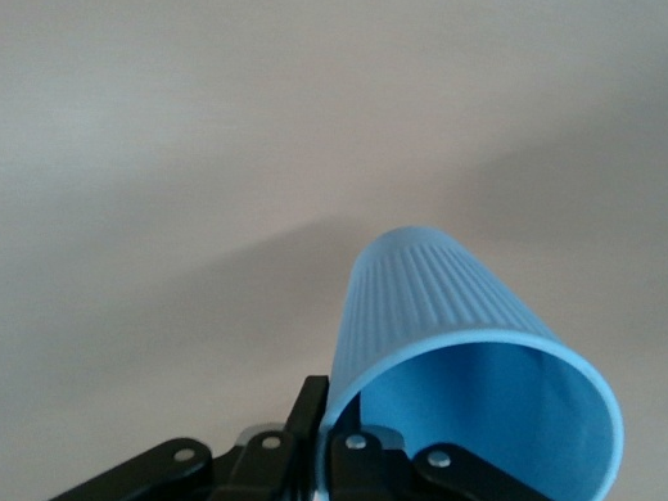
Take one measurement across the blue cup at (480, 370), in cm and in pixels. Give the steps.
Physical span ≈ 7.1 cm
Edge pixels: (333, 363), (602, 377)
Span in the image = sqrt((602 - 333)^2 + (377 - 363)^2) = 269 px
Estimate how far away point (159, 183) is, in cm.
30.6
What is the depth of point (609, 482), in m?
0.134
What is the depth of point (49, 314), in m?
0.330
